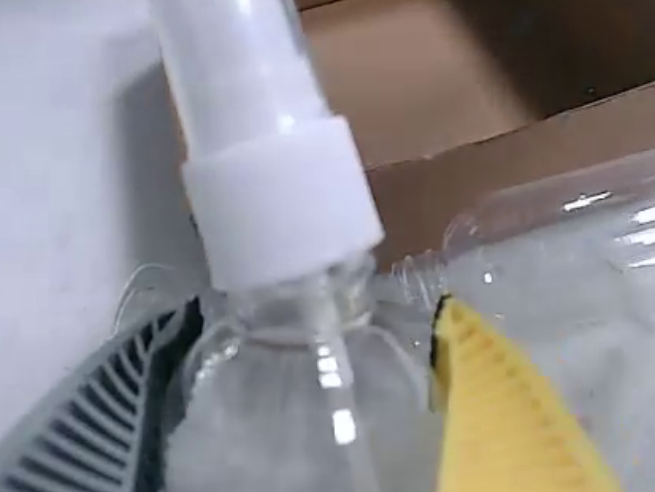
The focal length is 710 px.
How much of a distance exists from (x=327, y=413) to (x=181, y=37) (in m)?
0.072

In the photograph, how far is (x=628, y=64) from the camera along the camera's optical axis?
258mm

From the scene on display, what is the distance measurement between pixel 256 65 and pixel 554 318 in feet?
0.450

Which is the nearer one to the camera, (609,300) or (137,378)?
(137,378)

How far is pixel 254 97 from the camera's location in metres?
0.125

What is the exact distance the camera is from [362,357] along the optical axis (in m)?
0.131

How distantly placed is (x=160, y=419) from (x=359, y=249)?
46 millimetres

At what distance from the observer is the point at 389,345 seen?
135 mm

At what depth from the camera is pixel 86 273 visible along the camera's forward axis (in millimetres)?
257

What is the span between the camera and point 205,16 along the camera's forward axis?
12.5cm

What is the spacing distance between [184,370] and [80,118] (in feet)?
0.717

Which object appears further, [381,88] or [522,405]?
[381,88]

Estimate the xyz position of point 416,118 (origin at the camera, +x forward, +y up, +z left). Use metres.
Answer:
(0.298, 0.053, -0.037)

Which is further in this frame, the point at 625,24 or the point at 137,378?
the point at 625,24

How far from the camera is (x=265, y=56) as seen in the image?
12.5 centimetres

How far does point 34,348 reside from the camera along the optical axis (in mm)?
239

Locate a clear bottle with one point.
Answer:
(287,451)

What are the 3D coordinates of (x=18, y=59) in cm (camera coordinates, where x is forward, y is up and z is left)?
(36.0, 9.7, 16.1)
